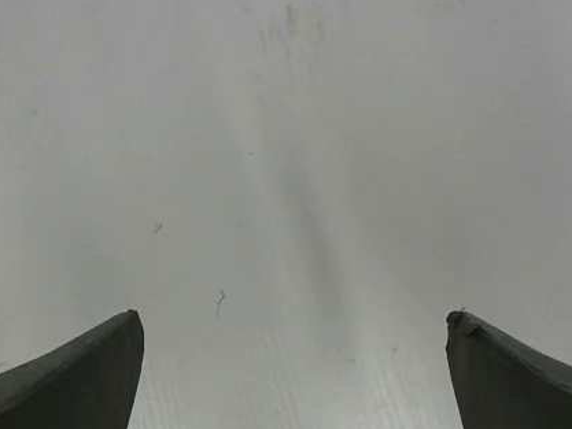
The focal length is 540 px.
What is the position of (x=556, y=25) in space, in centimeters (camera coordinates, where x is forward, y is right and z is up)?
(34.1, 17.0, 11.8)

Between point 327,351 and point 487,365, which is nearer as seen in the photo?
point 487,365

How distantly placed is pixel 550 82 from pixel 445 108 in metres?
0.07

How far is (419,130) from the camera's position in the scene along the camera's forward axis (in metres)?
0.33

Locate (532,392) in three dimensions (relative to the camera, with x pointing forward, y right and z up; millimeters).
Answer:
(92, 45, -32)

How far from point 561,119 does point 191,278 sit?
0.806 ft

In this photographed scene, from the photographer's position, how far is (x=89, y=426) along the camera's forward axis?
0.360ft

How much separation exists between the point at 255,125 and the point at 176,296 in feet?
0.38

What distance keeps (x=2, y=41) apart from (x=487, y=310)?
0.34m

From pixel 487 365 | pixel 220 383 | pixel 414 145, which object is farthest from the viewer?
pixel 414 145

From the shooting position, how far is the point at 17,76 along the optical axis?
34.5 cm

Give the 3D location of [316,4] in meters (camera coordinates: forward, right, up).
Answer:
(0.348, 0.019, 0.131)

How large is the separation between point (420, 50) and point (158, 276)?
213 mm

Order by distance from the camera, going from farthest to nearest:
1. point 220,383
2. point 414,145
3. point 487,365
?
1. point 414,145
2. point 220,383
3. point 487,365

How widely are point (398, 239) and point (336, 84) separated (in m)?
0.10

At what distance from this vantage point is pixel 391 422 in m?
0.30

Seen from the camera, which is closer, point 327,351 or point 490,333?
point 490,333

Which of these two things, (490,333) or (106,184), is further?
(106,184)

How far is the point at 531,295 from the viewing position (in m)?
0.31

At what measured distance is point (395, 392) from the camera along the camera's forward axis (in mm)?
301

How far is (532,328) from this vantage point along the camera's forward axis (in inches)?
12.04

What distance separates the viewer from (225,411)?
0.30 metres

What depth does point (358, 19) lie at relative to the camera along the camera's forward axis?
0.34m
